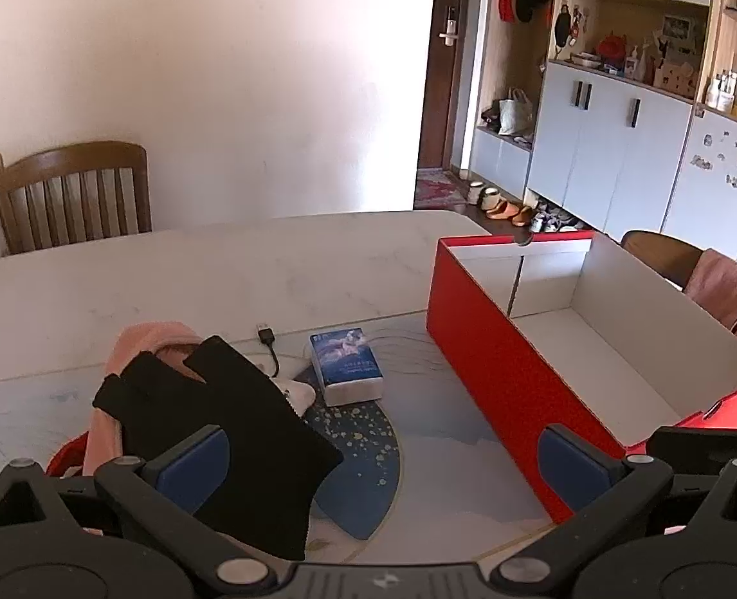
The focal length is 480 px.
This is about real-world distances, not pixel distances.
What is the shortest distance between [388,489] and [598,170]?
2368 millimetres

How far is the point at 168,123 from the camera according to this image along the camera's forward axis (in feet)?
3.918

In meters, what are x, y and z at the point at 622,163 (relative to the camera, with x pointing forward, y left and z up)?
(2.074, -1.246, 0.678)

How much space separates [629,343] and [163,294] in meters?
0.553

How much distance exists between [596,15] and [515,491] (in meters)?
2.915

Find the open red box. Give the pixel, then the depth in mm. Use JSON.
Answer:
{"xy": [492, 362], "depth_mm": 388}

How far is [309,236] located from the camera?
699 millimetres

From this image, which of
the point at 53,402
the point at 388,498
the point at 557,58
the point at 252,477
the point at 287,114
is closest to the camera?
the point at 252,477

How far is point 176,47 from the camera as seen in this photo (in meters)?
1.091

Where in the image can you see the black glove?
[235,425]

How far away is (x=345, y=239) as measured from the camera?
0.701 m

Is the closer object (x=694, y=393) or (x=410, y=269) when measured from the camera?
(x=694, y=393)

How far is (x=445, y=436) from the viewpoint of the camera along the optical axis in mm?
396

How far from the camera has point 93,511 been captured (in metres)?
0.079

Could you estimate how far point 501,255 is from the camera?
0.492m

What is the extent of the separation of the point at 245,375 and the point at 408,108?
4.361 feet

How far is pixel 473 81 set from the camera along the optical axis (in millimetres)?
2977

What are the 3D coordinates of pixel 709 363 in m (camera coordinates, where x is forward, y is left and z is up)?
(0.387, -0.337, -0.061)

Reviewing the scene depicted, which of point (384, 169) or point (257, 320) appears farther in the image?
point (384, 169)
